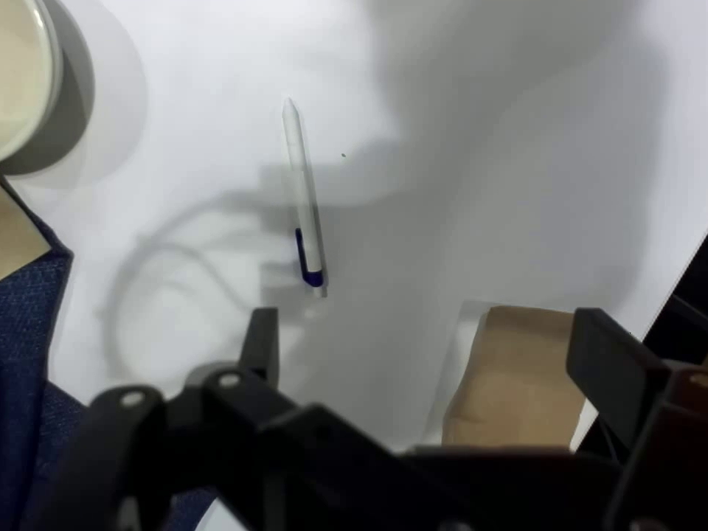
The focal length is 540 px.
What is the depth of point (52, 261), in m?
0.385
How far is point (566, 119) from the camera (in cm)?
36.9
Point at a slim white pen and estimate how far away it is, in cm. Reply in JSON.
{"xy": [304, 205], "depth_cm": 38.3}
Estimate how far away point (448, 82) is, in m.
0.359
